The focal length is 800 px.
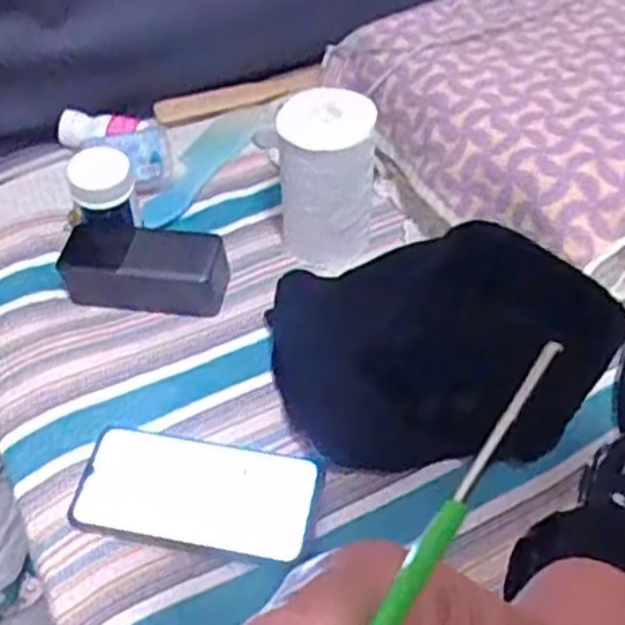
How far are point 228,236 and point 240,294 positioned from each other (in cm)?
6.8

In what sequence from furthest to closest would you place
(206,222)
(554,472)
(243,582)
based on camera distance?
(206,222), (554,472), (243,582)

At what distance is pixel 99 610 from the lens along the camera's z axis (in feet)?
1.722

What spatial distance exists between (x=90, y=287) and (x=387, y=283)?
260mm

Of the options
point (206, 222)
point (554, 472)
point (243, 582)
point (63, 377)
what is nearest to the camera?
point (243, 582)

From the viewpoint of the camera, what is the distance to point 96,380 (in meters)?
0.634

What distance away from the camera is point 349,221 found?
680 mm

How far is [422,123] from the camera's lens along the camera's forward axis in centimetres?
72.1

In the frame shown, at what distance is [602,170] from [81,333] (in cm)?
43.9

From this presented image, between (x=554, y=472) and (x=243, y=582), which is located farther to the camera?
(x=554, y=472)

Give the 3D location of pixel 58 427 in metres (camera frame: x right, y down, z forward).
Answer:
(-0.193, 0.087, 0.613)

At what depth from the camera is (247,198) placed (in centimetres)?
75.5

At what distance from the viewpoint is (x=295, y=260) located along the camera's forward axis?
716 mm

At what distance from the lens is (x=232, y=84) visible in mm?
939

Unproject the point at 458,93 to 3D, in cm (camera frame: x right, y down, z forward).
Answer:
(13.0, -19.4, 70.7)

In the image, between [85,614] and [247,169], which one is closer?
[85,614]

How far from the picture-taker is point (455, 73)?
735 millimetres

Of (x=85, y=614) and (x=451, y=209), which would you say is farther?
(x=451, y=209)

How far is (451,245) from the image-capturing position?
0.614m

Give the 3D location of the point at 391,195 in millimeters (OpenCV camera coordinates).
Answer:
(76, -112, 771)

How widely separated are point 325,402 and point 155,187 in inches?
12.45

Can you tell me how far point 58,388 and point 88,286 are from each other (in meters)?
0.100

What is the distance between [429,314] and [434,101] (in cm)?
24.9
